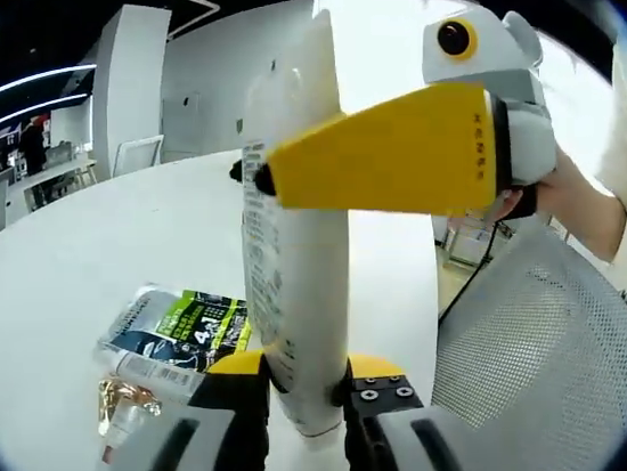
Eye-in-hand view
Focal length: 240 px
Question: Camera-to-spot at pixel [307, 243] range? Tell me briefly.
Answer: It's roughly 6.0 centimeters from the lens.

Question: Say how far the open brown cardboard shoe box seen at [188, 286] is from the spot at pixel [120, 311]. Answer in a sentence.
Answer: I don't see the open brown cardboard shoe box anywhere in the frame.

Question: What's the distance from my viewpoint to the spot at pixel [359, 43]? Tell me briefly.
Answer: The spot at pixel [359, 43] sits about 184.2 centimeters away.

Question: Find a green-and-black sachet and give the pixel.
Answer: [181, 325]

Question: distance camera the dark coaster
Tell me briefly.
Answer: I can't find the dark coaster in this picture.

